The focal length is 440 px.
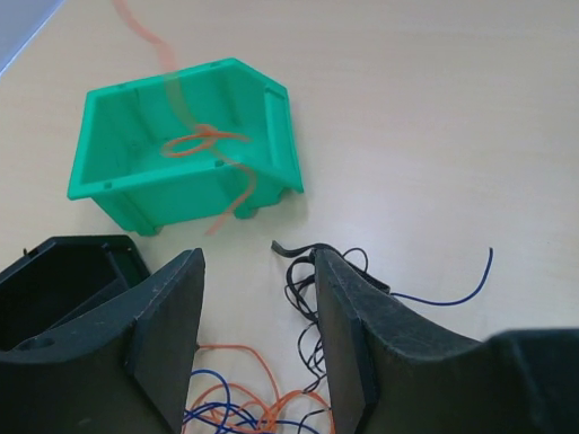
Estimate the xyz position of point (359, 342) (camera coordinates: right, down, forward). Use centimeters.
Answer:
(1.2, 2.2, 7.8)

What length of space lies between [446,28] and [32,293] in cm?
46.7

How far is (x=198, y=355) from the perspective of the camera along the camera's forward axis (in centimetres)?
33.5

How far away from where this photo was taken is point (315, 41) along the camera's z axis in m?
0.493

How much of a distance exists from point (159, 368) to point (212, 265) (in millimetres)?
278

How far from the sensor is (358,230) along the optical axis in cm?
36.6

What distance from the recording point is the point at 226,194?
35.3 centimetres

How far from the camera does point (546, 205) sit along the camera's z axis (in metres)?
0.350

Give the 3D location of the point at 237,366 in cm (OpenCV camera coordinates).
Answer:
(-3.9, 11.1, 32.6)

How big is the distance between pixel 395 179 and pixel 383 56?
157mm

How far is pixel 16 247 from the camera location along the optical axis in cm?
41.6

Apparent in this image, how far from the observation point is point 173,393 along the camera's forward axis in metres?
0.108

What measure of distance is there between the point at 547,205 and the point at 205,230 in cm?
28.0

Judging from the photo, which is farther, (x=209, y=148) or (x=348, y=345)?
(x=209, y=148)

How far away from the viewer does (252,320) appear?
0.343m

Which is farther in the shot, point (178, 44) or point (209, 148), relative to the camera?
point (178, 44)

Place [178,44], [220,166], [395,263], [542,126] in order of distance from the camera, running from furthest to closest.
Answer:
[178,44], [542,126], [395,263], [220,166]

